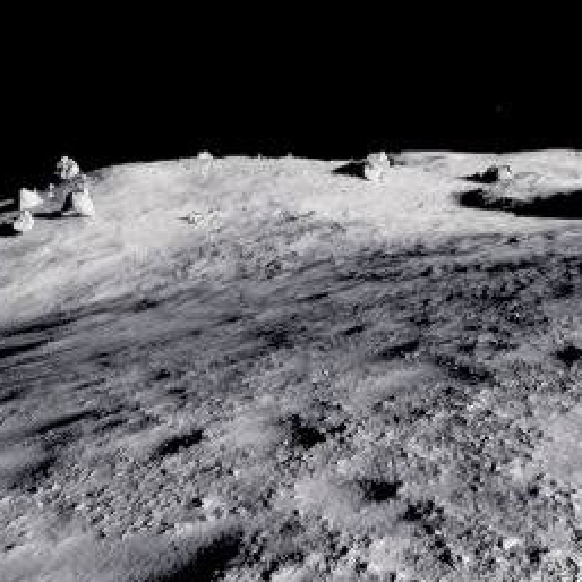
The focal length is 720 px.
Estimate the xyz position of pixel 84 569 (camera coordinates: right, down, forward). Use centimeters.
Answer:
(-108, 146, 361)

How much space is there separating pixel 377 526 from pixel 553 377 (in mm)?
3464

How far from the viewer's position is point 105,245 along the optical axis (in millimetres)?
51883

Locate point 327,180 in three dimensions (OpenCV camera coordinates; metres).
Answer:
(3.32, -11.64, 79.18)

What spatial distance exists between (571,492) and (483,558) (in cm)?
96

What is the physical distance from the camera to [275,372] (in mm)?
8537

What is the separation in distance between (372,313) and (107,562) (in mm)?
10058

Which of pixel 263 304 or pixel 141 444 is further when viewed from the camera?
pixel 263 304

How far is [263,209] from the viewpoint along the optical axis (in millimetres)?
64717

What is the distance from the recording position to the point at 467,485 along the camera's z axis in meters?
4.42

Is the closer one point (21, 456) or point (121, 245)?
point (21, 456)

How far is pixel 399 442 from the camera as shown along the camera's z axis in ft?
17.6

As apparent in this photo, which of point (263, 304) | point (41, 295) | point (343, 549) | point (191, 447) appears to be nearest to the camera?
point (343, 549)

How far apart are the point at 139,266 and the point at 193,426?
39267 mm

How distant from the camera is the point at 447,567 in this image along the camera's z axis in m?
3.45

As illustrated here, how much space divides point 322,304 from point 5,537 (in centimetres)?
1299

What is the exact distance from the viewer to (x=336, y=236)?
4590cm

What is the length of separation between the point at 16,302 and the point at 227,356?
105 ft

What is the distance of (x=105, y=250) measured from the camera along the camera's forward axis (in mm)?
50498

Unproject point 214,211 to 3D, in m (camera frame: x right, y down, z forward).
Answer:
(-7.08, -6.84, 63.61)

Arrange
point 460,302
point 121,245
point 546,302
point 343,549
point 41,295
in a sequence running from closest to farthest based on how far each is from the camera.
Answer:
point 343,549, point 546,302, point 460,302, point 41,295, point 121,245

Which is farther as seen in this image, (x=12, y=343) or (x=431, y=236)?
(x=431, y=236)

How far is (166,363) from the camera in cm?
1070
